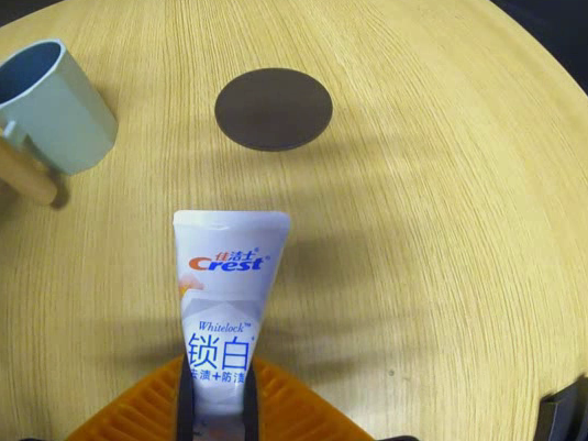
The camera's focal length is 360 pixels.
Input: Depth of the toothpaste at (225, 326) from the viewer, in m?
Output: The depth is 0.120 metres.
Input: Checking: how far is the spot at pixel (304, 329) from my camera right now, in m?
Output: Estimated at 0.181 metres.
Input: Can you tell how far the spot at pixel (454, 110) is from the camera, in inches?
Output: Looks like 9.7 inches.
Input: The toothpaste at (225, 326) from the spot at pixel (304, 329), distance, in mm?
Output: Estimated: 72 millimetres.
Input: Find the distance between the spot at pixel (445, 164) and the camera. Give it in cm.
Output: About 22.5 centimetres from the camera.
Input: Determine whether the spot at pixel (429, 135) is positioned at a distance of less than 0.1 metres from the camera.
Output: No.
